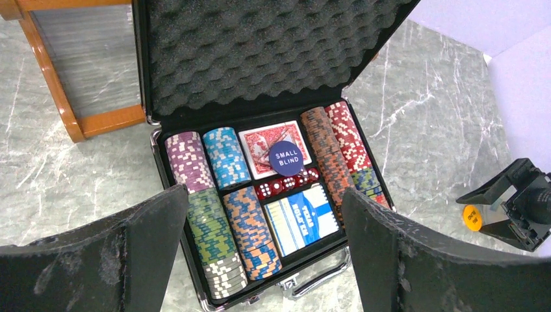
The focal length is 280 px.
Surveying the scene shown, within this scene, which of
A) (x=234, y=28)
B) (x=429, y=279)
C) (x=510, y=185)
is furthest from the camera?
(x=510, y=185)

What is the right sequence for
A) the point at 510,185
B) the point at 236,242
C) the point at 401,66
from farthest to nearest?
the point at 401,66, the point at 510,185, the point at 236,242

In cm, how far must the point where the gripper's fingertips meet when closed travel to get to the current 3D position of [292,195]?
21.7

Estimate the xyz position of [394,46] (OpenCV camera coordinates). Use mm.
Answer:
(254, -237, 594)

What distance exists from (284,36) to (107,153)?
0.234 meters

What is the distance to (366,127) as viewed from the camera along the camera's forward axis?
490mm

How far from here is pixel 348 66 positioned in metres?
0.399

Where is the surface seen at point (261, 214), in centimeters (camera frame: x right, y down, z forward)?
(-1.5, 6.5, 32.1)

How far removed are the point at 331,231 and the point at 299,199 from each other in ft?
0.199

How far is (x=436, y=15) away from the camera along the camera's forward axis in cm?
64.6

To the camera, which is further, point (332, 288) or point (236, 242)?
point (332, 288)

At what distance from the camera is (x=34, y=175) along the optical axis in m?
0.282

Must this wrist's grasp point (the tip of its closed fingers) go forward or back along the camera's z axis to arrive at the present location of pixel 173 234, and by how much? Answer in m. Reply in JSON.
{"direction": "back", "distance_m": 0.021}

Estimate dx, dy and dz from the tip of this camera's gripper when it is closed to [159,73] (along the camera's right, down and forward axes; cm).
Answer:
(-10.1, -9.5, 10.9)

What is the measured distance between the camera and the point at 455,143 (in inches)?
22.98

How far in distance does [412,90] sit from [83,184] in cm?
58.9

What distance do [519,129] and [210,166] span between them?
0.788 metres

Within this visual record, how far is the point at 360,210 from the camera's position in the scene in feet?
0.379

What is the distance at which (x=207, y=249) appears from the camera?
0.941 feet

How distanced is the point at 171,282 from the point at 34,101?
245mm

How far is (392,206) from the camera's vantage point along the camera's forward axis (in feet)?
1.368

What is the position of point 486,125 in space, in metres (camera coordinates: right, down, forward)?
(0.502, -0.077, 0.656)

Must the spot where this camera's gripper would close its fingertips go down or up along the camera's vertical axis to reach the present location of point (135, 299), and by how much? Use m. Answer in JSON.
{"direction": "down", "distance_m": 0.031}

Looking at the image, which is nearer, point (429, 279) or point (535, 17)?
point (429, 279)

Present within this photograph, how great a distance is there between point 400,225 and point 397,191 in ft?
1.393

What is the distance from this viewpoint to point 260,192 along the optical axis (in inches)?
13.49

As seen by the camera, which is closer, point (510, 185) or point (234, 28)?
point (234, 28)
